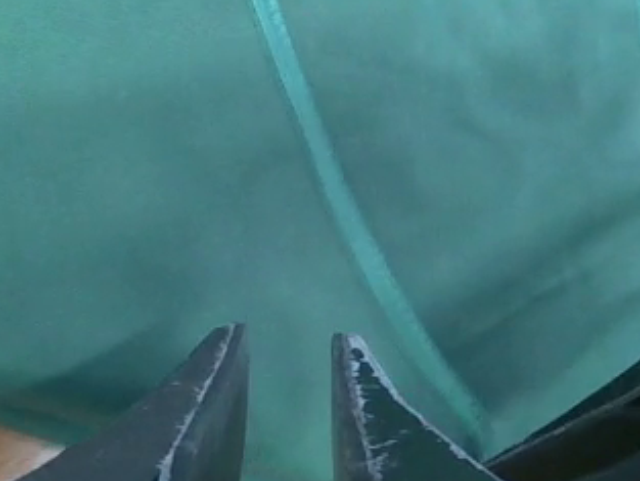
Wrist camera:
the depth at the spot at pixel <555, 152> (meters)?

0.274m from the camera.

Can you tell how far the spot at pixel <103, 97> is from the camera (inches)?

The depth is 7.2in.

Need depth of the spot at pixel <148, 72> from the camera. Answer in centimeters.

18.9cm, roughly.

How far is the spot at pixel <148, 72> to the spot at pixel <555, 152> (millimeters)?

I get 149mm.

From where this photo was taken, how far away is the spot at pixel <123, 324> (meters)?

I'd say 0.187m.

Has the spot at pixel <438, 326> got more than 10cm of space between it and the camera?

yes

